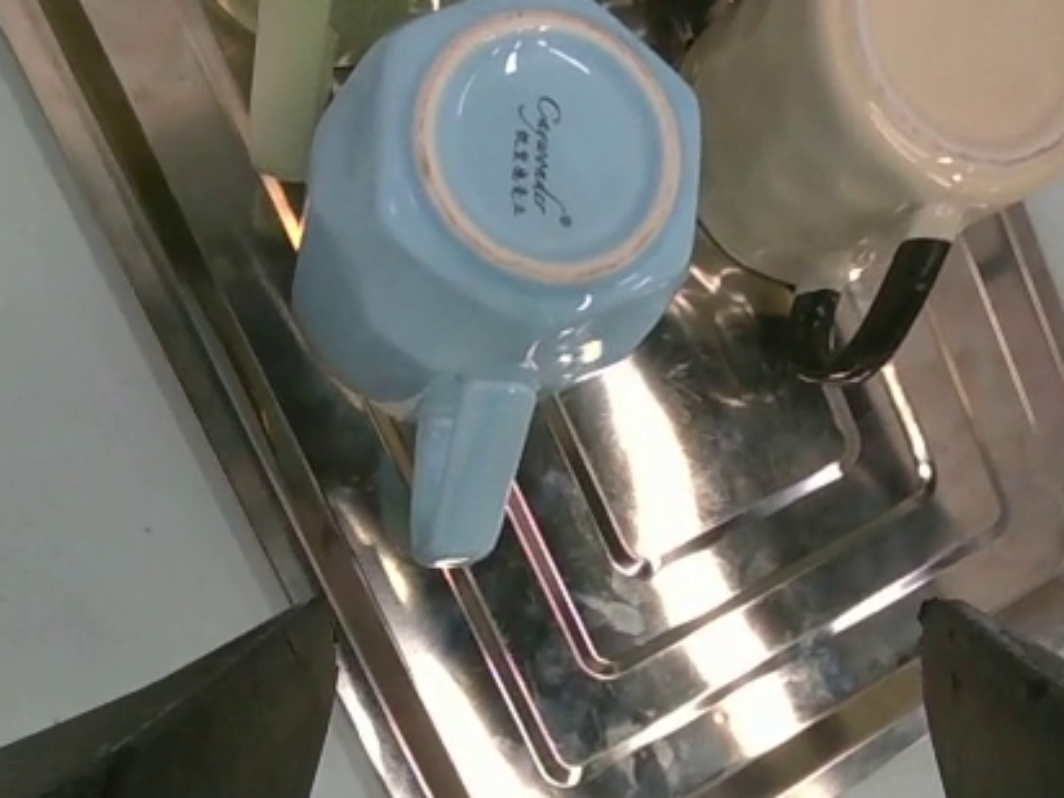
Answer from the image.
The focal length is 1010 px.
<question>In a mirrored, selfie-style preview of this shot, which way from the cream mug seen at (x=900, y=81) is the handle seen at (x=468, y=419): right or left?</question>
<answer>Right.</answer>
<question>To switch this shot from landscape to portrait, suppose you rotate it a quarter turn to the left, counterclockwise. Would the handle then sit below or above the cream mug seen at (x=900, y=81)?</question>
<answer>Below.</answer>
